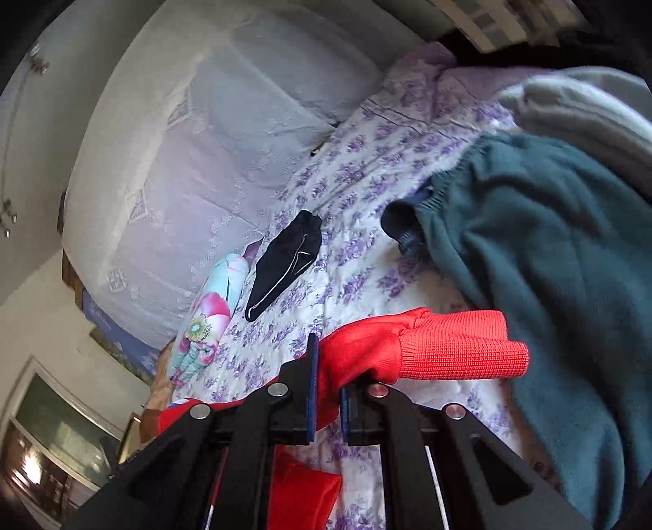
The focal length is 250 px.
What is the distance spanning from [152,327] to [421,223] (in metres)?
1.413

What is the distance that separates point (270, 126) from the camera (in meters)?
0.632

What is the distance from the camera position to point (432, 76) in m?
0.418

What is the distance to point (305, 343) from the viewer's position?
13.21 inches

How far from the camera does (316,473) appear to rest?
0.549ft

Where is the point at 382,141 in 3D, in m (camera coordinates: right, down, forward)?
(0.136, -0.342, 0.552)

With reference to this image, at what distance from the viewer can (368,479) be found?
14.1cm

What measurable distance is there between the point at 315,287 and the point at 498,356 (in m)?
0.362

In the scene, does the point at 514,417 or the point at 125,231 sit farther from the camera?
the point at 125,231

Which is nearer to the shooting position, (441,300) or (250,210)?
(441,300)

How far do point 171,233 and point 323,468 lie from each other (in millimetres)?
998

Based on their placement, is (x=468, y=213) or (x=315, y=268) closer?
(x=468, y=213)

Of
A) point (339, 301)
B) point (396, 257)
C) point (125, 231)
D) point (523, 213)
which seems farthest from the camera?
point (125, 231)

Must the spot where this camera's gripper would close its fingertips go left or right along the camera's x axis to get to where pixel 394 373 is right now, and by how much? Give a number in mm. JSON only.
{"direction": "right", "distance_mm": 23}

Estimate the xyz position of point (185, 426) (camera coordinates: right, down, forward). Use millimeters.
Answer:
(-41, 42, 54)

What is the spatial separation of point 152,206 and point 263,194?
19.37 inches

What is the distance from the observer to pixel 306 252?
1.701 ft

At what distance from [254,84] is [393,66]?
0.404 m

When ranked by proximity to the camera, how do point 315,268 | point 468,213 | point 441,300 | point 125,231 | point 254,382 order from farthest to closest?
point 125,231
point 315,268
point 254,382
point 441,300
point 468,213

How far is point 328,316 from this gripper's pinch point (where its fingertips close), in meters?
0.209

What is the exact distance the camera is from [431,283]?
0.719 feet

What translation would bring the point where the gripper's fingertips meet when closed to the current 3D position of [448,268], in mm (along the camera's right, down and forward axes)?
(85, -44, 35)

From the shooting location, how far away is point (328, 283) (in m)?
0.404

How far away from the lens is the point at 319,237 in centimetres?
56.9

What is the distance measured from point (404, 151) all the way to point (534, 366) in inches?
19.49

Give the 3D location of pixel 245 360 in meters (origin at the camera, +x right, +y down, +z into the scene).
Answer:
(-0.169, 0.169, 0.482)

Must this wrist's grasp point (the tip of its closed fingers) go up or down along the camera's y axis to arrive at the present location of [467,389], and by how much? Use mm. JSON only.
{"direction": "down", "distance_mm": 34}
